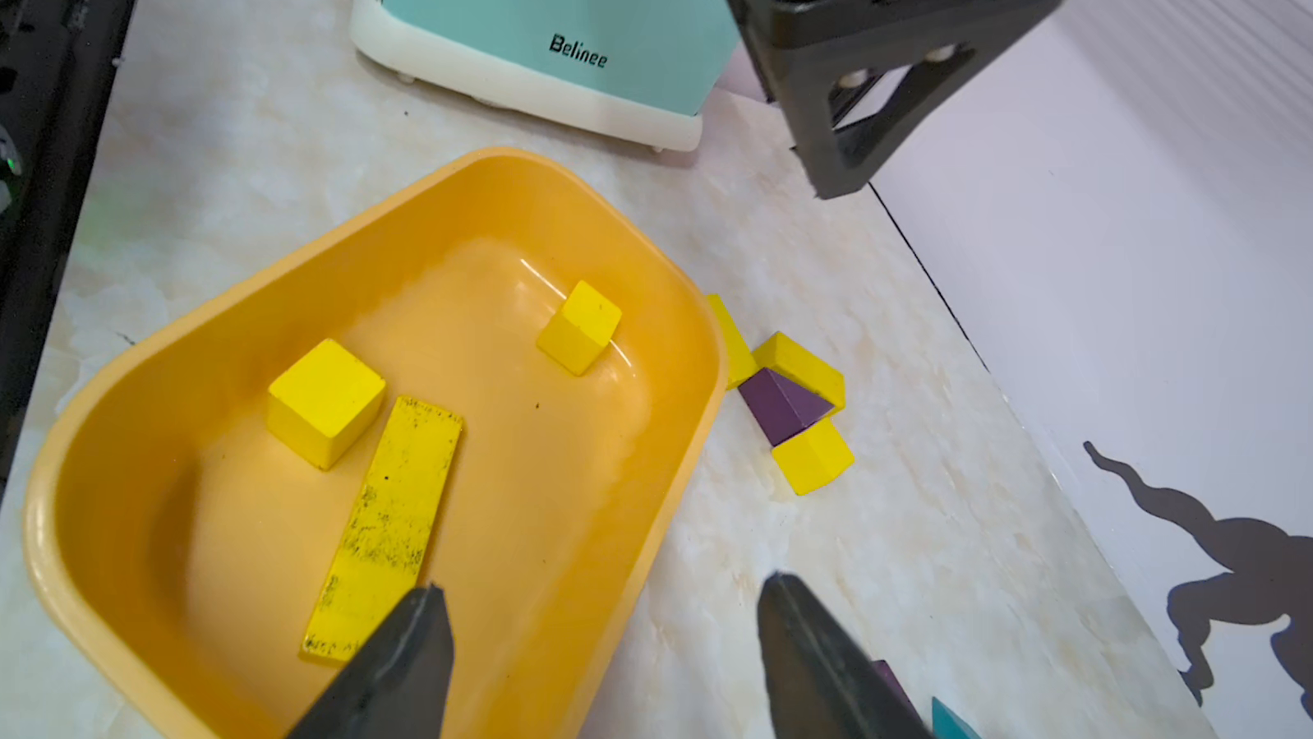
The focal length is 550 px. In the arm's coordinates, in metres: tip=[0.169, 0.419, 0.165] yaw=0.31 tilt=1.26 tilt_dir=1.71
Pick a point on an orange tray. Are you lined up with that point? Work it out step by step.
Orange tray: at (183, 521)
Spot straight below the gripper: (406, 731)
Error right in the image ≈ -0.090 m
Error up in the image ≈ 0.049 m
Image right, in the arm's axes = (cos(yaw), sin(yaw)) = (cos(0.31), sin(0.31)) = (0.952, 0.305)
Image up, in the arm's axes = (-sin(yaw), cos(yaw)) = (-0.305, 0.952)
Move = error right × image right + error up × image up = -0.090 × (0.952, 0.305) + 0.049 × (-0.305, 0.952) = (-0.101, 0.019) m
Goal = tip + move = (0.169, 0.419) + (-0.101, 0.019) = (0.068, 0.438) m
Distance to move = √((-0.101)² + 0.019²) = 0.103 m
Lined up (within 0.02 m)? 0.103 ≥ 0.02, so no
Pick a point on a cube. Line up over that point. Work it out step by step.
Cube: at (325, 394)
Spot straight below the gripper: (406, 731)
Error right in the image ≈ -0.061 m
Error up in the image ≈ 0.087 m
Image right, in the arm's axes = (cos(yaw), sin(yaw)) = (cos(0.31), sin(0.31)) = (0.952, 0.305)
Image up, in the arm's axes = (-sin(yaw), cos(yaw)) = (-0.305, 0.952)
Move = error right × image right + error up × image up = -0.061 × (0.952, 0.305) + 0.087 × (-0.305, 0.952) = (-0.085, 0.064) m
Goal = tip + move = (0.169, 0.419) + (-0.085, 0.064) = (0.084, 0.483) m
Distance to move = √((-0.085)² + 0.064²) = 0.106 m
Lined up before moving (within 0.02 m)? 0.106 ≥ 0.02, so no
